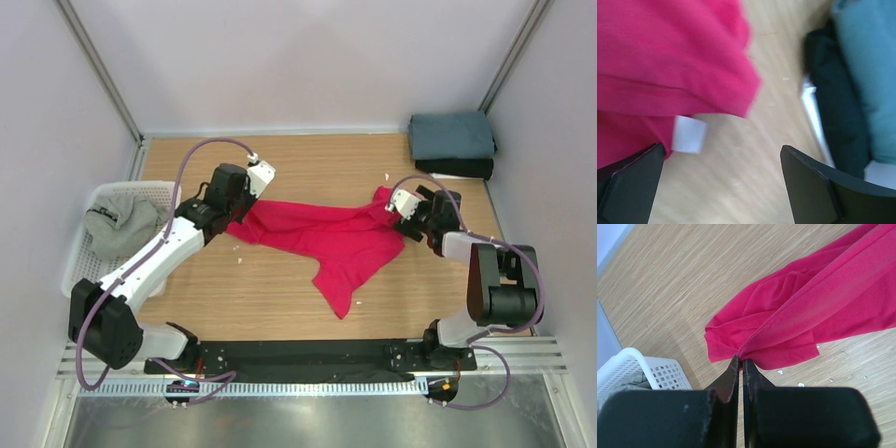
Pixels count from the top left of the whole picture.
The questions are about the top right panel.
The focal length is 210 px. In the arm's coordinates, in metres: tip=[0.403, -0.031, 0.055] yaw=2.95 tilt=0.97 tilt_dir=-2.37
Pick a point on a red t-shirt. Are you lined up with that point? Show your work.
Red t-shirt: pixel (631, 60)
Where the gripper would land if lowered vertically: (699, 144)
Error right in the picture ≈ -0.050 m
Error up in the picture ≈ 0.059 m
Picture right, in the arm's axes = (cos(yaw), sin(yaw)) = (cos(2.95), sin(2.95)) = (-0.982, 0.190)
Picture up, in the arm's axes = (-sin(yaw), cos(yaw)) = (-0.190, -0.982)
Move = error right · picture right + error up · picture up = -0.050 · (-0.982, 0.190) + 0.059 · (-0.190, -0.982) = (0.038, -0.067) m
New position = tip + move = (0.403, -0.031) + (0.038, -0.067) = (0.441, -0.098) m
Distance to move = √(0.038² + (-0.067)²) = 0.077 m
Lined up (within 0.02 m)? 0.077 ≥ 0.02, so no
